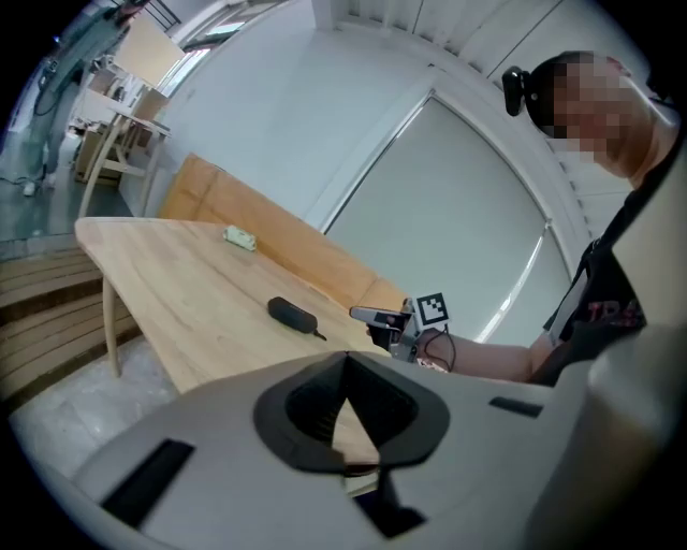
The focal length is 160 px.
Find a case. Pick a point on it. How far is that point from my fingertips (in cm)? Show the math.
Where the fingertips would meet: pixel (354, 350), depth ≈ 11.0 cm
Case: pixel (291, 313), depth ≈ 44.9 cm
Forward = object depth - fingertip depth = 44.9 - 11.0 = 33.9 cm
Right of the fingertips ≈ -15.7 cm
Down from the fingertips ≈ 5.4 cm
Total distance = sqrt(forward^2 + right^2 + down^2) = sqrt(33.9^2 + (-15.7)^2 + 5.4^2) = 37.7 cm
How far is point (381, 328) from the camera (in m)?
0.302
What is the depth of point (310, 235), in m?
0.835
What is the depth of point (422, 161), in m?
0.954
